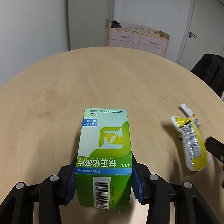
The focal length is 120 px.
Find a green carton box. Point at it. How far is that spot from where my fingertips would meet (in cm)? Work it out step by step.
Where the fingertips would meet: pixel (103, 158), depth: about 13.1 cm
Green carton box: pixel (104, 147), depth: about 9.6 cm
Ahead = object depth - fingertip depth = 9.6 - 13.1 = -3.5 cm
Right of the fingertips: about 0.1 cm
Down from the fingertips: about -1.8 cm
Distance = sqrt(ahead^2 + right^2 + down^2) = sqrt((-3.5)^2 + 0.1^2 + (-1.8)^2) = 3.9 cm
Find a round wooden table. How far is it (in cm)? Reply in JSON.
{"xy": [46, 97], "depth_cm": 23.4}
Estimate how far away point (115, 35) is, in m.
1.179
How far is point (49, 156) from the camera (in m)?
0.158
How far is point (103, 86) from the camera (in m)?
0.257
